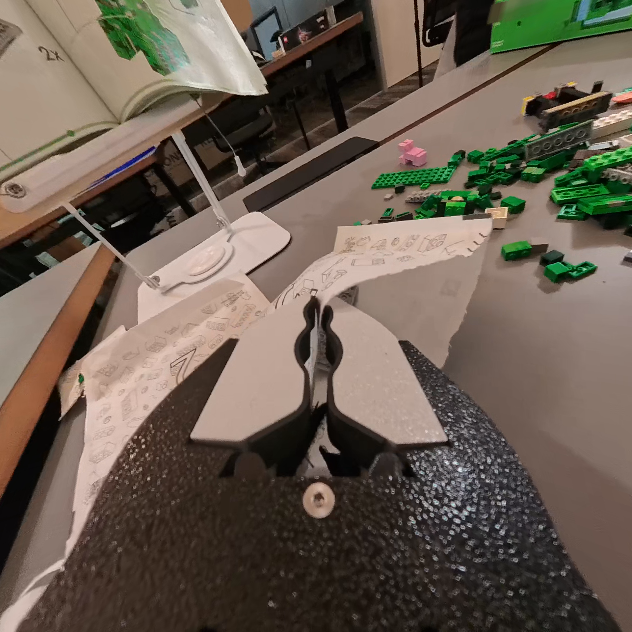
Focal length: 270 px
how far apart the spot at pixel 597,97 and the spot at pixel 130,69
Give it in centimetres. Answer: 44.6 centimetres
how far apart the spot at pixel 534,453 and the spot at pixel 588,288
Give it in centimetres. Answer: 11.5 centimetres
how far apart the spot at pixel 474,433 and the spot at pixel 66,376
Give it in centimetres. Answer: 41.3 centimetres
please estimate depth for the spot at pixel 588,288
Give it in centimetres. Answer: 16.8 centimetres
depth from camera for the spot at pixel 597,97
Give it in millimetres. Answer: 268 millimetres
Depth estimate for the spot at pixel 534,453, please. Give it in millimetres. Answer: 126 millimetres
